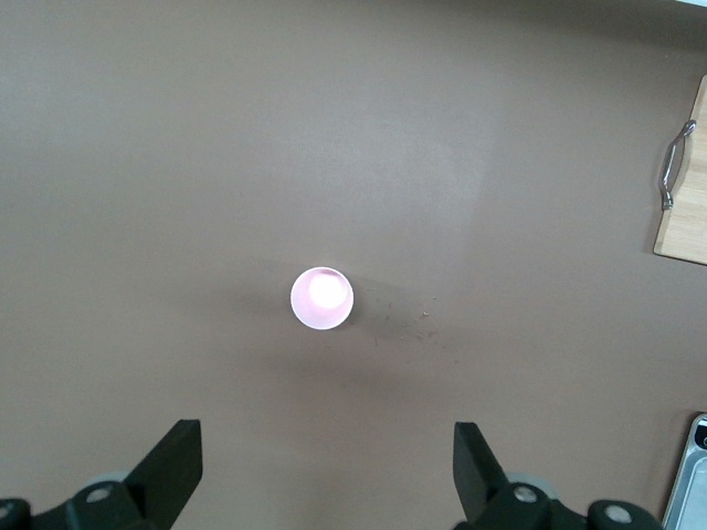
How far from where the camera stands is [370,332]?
606 mm

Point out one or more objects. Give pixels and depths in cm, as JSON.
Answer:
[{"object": "pink cup", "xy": [323, 297], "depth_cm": 59.5}]

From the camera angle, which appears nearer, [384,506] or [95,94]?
[95,94]

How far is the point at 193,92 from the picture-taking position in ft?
1.887

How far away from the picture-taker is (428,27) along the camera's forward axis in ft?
1.836

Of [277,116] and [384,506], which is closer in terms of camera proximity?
[277,116]

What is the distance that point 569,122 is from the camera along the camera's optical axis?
0.568m

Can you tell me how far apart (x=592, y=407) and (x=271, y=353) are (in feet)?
1.532

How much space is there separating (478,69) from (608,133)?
194 millimetres

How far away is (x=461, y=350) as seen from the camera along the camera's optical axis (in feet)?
1.984

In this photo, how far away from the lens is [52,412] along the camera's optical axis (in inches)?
24.85

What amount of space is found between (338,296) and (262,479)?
302 millimetres

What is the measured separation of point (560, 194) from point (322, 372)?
41.2 centimetres

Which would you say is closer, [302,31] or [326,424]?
[302,31]

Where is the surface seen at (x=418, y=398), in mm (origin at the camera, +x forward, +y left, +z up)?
(614, -88, -184)

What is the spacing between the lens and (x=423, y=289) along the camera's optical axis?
59.7 cm

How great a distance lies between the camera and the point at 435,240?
58.9 cm

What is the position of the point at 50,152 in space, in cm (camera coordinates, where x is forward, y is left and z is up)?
(58.9, 42.6, 16.3)
